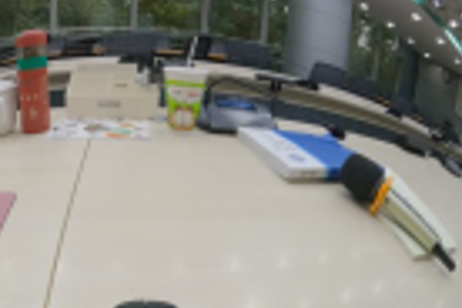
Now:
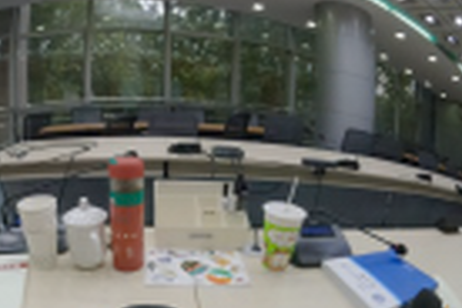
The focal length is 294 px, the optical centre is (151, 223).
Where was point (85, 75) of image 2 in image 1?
[51, 8]
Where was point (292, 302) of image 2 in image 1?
[191, 153]
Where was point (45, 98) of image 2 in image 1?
[12, 35]
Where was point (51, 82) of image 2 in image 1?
[21, 21]
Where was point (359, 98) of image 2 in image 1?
[332, 37]
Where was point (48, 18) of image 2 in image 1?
out of view
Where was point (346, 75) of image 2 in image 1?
[318, 13]
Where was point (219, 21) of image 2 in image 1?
out of view
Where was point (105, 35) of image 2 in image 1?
out of view
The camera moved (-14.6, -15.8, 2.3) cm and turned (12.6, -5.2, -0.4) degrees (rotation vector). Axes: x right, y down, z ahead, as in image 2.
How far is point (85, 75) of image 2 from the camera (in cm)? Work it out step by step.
Match in image 1: (51, 8)
Lens distortion: too large to triangulate
Depth ≈ 450.1 cm
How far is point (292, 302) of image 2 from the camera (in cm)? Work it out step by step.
Match in image 1: (191, 153)
Lens distortion: too large to triangulate
Depth ≈ 48.4 cm
